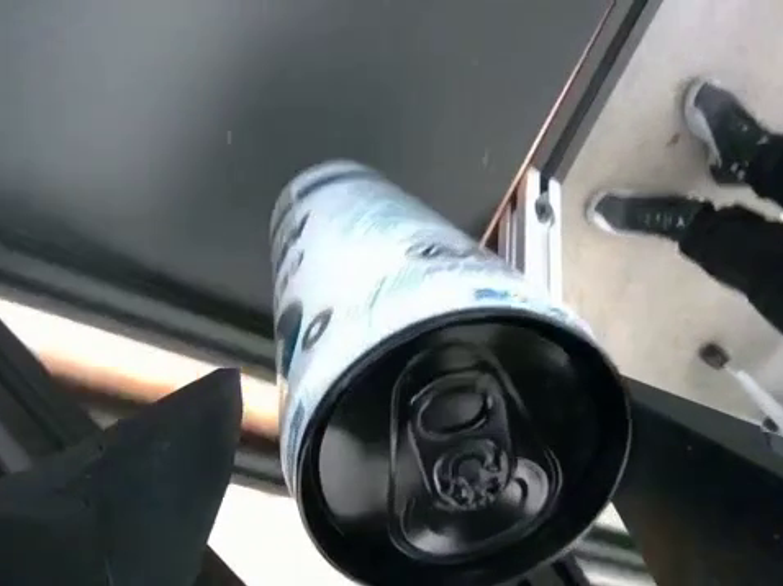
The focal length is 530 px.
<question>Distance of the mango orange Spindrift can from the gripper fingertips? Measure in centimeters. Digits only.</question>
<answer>3.1</answer>
